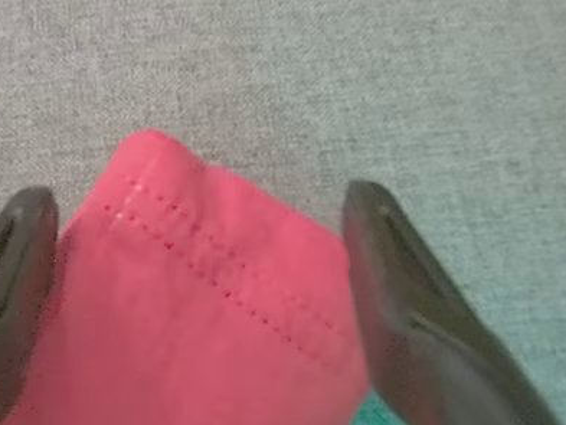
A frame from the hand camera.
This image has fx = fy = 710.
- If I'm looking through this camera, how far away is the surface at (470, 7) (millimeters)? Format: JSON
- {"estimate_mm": 158}
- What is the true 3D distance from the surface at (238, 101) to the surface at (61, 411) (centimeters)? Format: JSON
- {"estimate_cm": 7}
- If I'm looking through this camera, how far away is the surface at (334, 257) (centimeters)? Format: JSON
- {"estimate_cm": 11}
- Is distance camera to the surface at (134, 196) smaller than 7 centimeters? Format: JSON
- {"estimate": false}
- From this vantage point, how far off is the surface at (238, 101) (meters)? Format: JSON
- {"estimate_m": 0.15}
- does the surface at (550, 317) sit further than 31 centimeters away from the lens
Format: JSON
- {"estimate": false}
